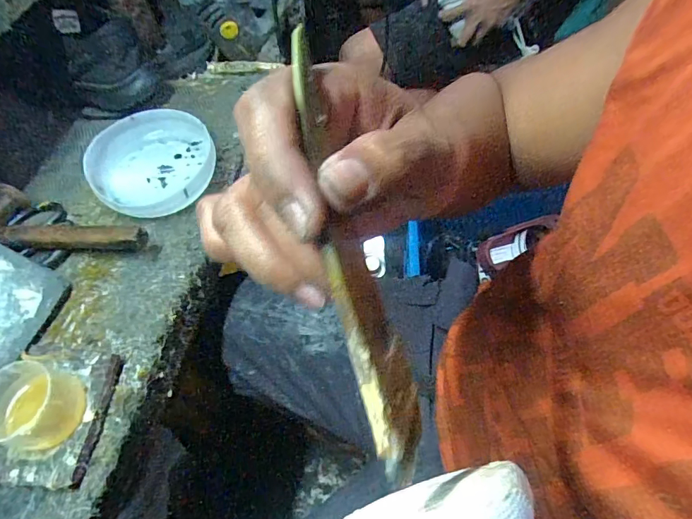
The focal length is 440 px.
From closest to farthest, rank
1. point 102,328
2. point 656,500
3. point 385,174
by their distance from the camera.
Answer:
1. point 385,174
2. point 656,500
3. point 102,328

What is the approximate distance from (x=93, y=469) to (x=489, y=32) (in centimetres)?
87.6

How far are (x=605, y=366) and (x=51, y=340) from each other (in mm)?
491

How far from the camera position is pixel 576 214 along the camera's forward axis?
0.921 ft

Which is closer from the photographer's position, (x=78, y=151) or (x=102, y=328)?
(x=102, y=328)

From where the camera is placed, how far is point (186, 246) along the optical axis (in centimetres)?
49.6

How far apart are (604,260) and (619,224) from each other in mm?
22

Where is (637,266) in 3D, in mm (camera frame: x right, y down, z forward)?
(154, 4, 230)

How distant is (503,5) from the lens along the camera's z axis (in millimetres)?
763

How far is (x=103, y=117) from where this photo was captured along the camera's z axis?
2.062 feet

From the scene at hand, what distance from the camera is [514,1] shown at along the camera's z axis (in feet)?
2.48

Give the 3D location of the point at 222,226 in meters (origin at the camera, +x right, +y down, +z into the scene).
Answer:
(-0.044, -0.012, 0.157)

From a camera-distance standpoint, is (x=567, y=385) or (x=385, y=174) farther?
(x=567, y=385)

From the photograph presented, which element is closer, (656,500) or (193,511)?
(656,500)

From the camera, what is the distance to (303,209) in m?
0.12

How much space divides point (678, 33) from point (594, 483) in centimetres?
24.4

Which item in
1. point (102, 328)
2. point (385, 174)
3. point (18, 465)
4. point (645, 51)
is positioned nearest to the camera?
point (385, 174)

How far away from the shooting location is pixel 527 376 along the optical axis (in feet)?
1.03

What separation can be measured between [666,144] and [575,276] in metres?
0.09

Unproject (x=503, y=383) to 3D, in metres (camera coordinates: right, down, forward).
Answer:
(0.119, 0.093, 0.328)

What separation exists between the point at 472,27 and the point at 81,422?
836mm

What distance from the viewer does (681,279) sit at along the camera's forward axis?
20.9cm

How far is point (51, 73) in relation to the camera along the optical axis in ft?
1.86
